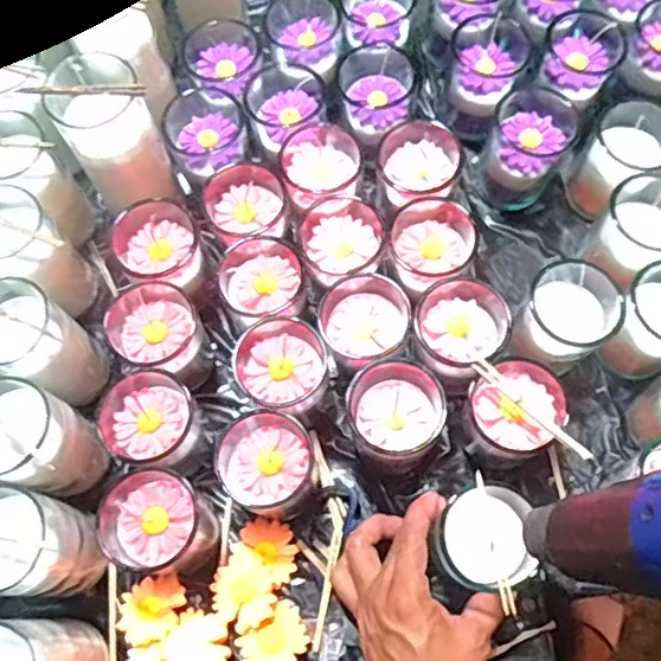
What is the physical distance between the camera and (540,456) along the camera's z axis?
21.56 inches

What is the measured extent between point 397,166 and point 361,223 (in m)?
0.062

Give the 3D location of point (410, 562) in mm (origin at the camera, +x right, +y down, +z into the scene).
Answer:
(54, 155, 448)

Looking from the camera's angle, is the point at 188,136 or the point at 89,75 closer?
the point at 89,75

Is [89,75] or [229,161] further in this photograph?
[229,161]

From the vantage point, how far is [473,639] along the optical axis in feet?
1.443

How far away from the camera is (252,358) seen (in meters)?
0.522

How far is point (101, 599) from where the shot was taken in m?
0.532

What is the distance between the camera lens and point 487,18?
62.2 cm

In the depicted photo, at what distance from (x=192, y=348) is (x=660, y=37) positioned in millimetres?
509

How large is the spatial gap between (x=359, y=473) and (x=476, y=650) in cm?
16.6

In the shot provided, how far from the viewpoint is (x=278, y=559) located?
0.523 metres

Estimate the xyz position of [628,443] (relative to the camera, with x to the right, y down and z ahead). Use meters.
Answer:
(0.248, 0.094, 0.555)

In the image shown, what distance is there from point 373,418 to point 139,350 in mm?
192

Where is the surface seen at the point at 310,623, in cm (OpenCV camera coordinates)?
(-1.5, 22.3, 50.7)

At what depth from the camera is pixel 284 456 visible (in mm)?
493

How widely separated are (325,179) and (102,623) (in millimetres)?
400

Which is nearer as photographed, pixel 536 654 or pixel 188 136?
pixel 536 654

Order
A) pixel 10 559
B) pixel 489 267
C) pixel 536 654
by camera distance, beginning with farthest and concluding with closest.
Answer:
1. pixel 489 267
2. pixel 536 654
3. pixel 10 559

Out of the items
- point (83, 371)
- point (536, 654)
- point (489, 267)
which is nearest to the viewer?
point (536, 654)

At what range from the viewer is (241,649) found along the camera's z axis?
1.639ft

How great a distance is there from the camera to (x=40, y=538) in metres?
0.423

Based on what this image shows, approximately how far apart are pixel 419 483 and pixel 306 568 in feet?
0.375
